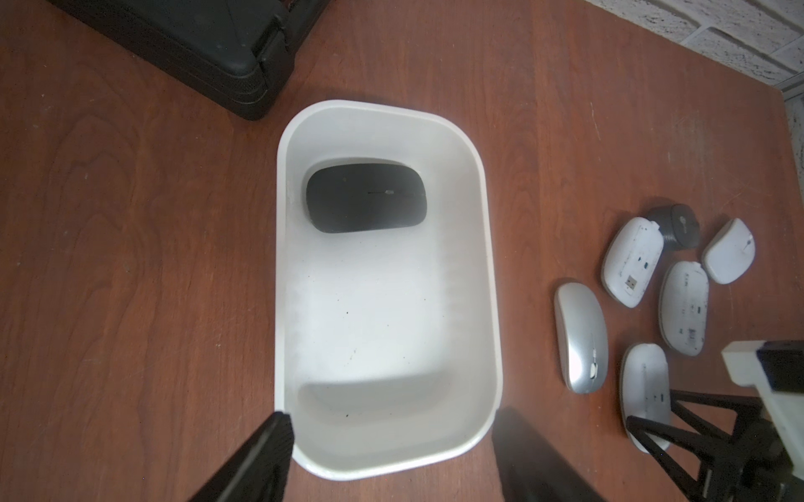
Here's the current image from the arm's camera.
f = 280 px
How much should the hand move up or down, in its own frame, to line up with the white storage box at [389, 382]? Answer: down 119 mm
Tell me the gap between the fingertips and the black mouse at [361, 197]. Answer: 180 mm
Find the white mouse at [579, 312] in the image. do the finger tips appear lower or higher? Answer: lower
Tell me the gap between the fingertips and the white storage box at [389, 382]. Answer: 166 mm
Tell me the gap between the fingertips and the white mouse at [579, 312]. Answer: 291 mm
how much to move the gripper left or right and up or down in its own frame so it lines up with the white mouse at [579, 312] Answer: right 200 mm, then down 100 mm
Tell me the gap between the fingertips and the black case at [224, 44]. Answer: 241 mm
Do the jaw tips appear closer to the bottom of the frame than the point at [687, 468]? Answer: no
